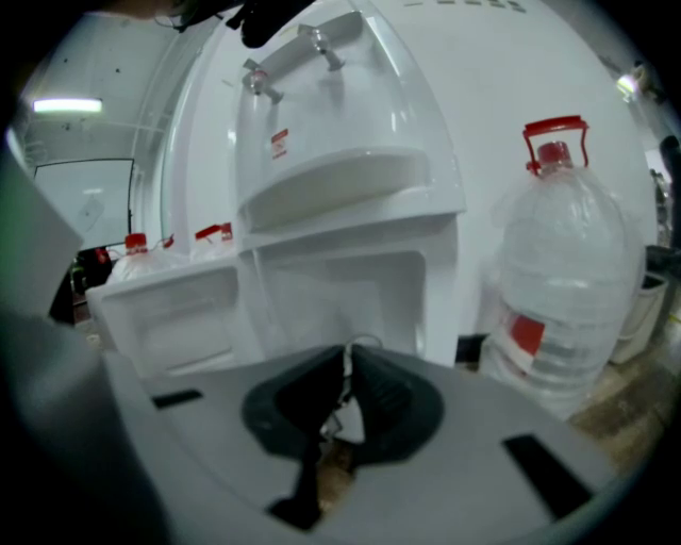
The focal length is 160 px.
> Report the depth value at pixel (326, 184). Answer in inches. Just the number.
4.8
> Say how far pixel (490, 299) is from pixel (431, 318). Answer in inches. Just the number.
11.1
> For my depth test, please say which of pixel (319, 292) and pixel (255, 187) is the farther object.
pixel (319, 292)
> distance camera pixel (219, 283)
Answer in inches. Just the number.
9.0
